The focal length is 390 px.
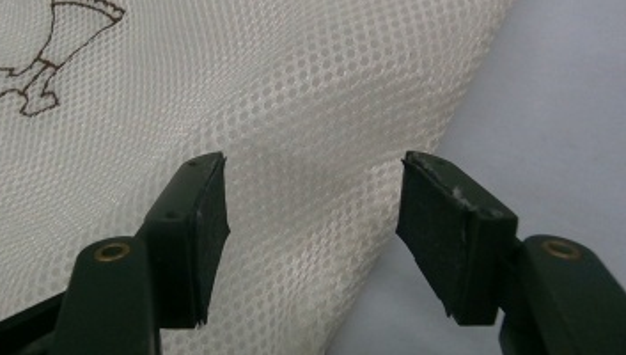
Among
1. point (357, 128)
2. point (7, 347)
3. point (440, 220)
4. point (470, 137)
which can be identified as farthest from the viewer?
point (470, 137)

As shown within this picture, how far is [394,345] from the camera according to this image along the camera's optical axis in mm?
127

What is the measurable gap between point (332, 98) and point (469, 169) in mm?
61

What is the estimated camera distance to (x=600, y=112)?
0.482 ft

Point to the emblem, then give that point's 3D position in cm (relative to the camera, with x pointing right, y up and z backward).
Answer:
(50, 50), at (-13.8, 6.7, -19.2)

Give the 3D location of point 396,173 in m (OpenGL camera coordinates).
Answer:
(0.026, 0.001, -0.123)

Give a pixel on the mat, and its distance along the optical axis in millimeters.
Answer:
[591,91], 150 millimeters

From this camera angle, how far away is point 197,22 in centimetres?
17.3

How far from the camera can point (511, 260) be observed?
0.245 ft

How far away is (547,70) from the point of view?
6.17 inches

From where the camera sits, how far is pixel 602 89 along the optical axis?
0.150 m

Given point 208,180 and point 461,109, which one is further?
point 461,109

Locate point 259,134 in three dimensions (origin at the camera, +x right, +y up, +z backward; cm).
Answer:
(-1.6, 1.3, -11.2)

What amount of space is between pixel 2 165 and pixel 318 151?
15.7 cm

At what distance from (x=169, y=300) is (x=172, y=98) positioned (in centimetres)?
11.4

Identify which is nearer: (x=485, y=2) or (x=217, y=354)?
(x=217, y=354)

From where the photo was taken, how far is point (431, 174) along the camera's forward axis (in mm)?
90

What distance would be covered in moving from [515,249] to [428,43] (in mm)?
89

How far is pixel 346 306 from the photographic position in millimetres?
114
